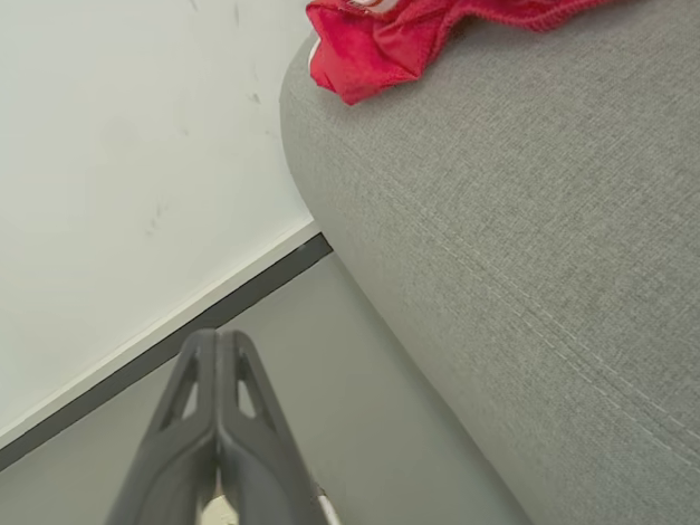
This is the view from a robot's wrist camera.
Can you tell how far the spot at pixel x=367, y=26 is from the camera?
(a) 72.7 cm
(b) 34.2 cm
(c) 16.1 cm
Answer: b
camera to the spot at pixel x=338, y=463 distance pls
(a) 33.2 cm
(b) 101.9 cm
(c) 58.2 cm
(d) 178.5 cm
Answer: c
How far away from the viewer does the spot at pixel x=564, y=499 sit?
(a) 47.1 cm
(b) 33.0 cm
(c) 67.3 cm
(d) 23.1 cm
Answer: d
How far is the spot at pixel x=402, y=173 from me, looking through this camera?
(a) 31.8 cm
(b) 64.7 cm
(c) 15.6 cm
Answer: a
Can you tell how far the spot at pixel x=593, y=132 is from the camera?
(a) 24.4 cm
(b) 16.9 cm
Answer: a
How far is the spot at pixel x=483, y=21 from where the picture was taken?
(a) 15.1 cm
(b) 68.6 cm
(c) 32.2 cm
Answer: c
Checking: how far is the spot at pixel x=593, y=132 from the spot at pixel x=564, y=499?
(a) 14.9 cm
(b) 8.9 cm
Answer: a
